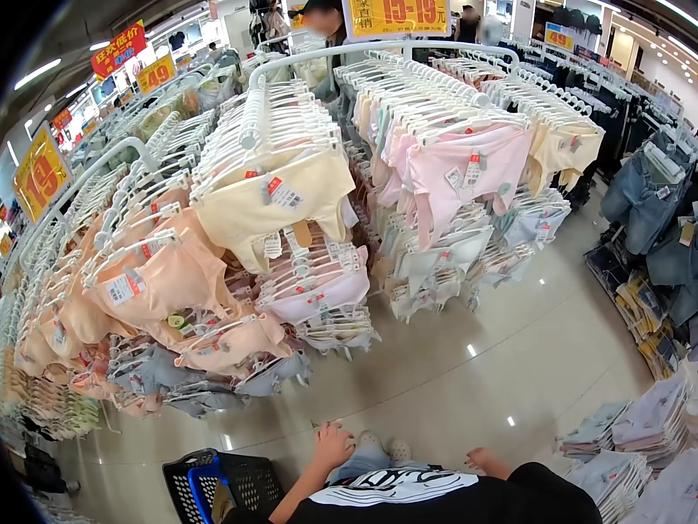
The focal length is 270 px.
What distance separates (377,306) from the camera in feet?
5.401

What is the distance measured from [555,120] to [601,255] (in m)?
1.711

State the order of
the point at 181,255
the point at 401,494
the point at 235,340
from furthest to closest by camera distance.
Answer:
the point at 235,340
the point at 181,255
the point at 401,494

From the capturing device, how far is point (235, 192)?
16.75 inches

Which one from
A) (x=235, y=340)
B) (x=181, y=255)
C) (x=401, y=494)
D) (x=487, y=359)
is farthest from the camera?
(x=487, y=359)

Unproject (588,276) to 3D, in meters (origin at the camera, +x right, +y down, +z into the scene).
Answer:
(1.772, 0.077, 1.420)

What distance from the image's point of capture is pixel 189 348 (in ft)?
2.012

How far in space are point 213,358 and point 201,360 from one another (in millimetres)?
38

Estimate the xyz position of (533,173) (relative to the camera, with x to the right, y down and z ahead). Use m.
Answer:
(0.527, -0.272, 0.626)

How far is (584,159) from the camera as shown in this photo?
54.2 centimetres

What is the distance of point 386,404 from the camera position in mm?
1260

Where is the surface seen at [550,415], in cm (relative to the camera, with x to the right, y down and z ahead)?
(110.2, 84.6, 100.0)

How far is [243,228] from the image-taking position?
0.484 meters

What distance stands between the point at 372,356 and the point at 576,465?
113.3 centimetres

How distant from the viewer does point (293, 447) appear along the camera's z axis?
1.129m

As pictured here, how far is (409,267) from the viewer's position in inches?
30.65

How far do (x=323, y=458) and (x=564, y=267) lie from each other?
6.287ft

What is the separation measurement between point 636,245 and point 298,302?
1840mm

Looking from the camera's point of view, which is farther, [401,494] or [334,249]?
[334,249]

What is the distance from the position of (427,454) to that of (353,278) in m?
1.006

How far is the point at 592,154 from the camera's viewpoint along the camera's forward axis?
0.522 m

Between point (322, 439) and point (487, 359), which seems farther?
point (487, 359)

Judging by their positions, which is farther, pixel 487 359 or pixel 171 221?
pixel 487 359
